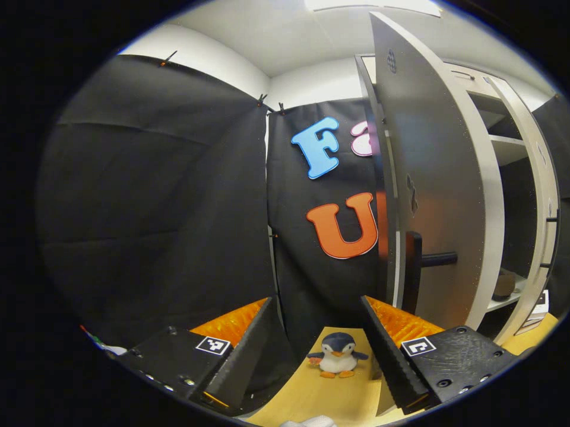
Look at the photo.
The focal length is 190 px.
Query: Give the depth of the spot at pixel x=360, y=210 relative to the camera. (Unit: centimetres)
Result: 79.9 centimetres
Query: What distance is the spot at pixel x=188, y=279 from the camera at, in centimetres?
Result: 58.1 centimetres
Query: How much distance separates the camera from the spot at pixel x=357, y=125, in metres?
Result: 0.792 metres
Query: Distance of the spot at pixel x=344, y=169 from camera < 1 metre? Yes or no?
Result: yes
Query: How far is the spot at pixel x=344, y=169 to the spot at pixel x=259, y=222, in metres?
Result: 0.481 metres
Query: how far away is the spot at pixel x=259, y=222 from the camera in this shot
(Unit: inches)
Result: 34.2 inches
